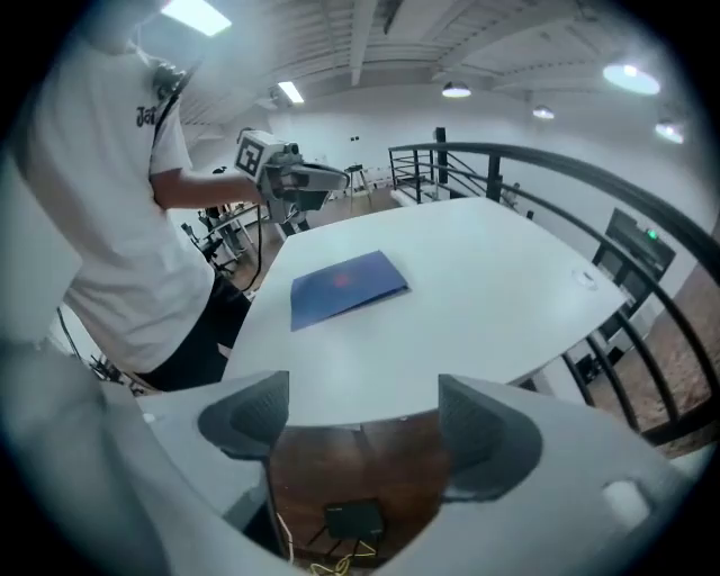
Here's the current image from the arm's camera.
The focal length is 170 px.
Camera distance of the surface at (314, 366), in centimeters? 22.3 cm
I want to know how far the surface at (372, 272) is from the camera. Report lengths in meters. 0.338 m
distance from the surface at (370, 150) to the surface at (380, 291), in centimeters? 498.6 cm
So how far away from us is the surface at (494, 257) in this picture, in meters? 0.302 m
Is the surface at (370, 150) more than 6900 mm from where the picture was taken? no
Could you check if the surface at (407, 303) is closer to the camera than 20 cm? no
